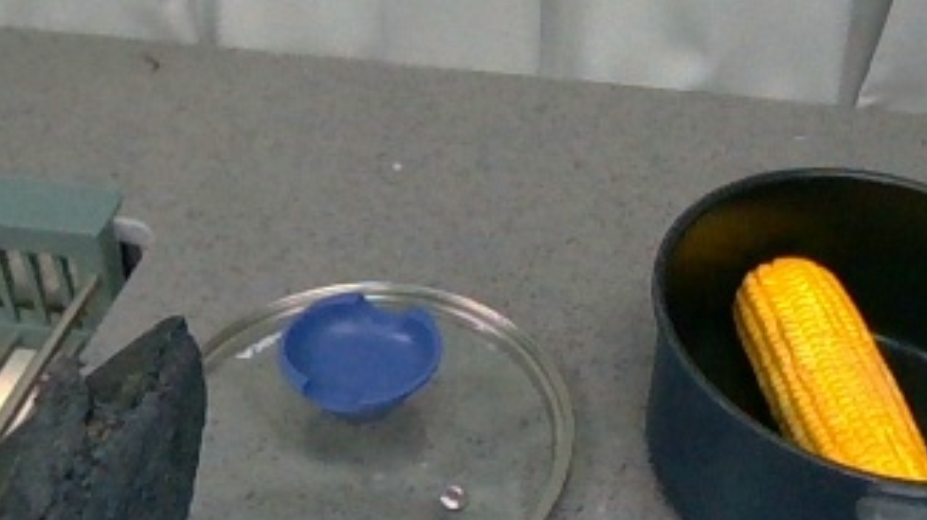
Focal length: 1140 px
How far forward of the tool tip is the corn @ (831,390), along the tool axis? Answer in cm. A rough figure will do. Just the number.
25
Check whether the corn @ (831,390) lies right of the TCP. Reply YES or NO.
YES.
